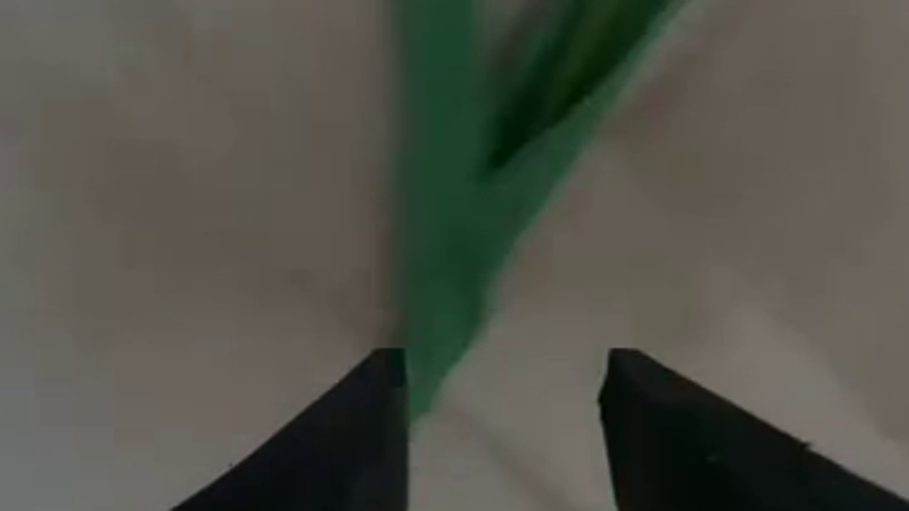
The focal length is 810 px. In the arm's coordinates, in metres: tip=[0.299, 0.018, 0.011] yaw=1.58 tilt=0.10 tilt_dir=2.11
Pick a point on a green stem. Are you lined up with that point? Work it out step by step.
Green stem: pixel (438, 166)
Going straight down, the gripper lands at: (491, 317)
Gap right in the image ≈ -0.009 m
Gap up in the image ≈ 0.024 m
Image right, in the arm's axes = (cos(yaw), sin(yaw)) = (cos(1.58), sin(1.58)) = (-0.009, 1.000)
Image up, in the arm's axes = (-sin(yaw), cos(yaw)) = (-1.000, -0.009)
Move = gap right * image right + gap up * image up = -0.009 * (-0.009, 1.000) + 0.024 * (-1.000, -0.009) = (-0.024, -0.009) m
New position = tip + move = (0.299, 0.018) + (-0.024, -0.009) = (0.275, 0.009) m
Length of the move = sqrt((-0.024)^2 + (-0.009)^2) = 0.026 m
Lined up (within 0.02 m)? 0.026 >= 0.02, so no
